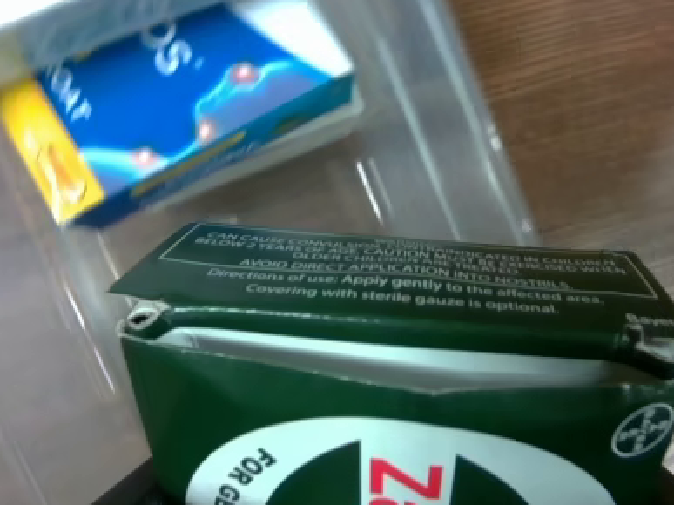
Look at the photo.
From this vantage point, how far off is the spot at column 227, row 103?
143 millimeters
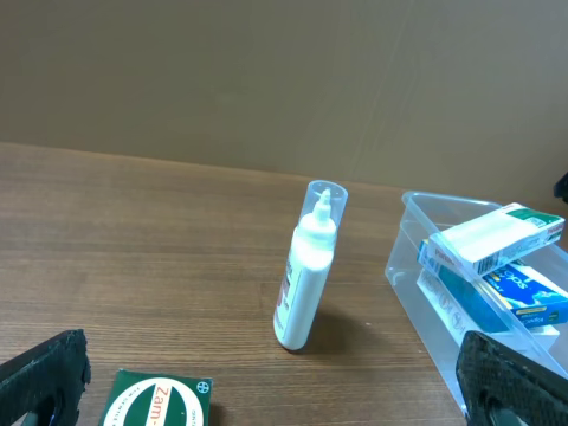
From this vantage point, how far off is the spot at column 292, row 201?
548 millimeters
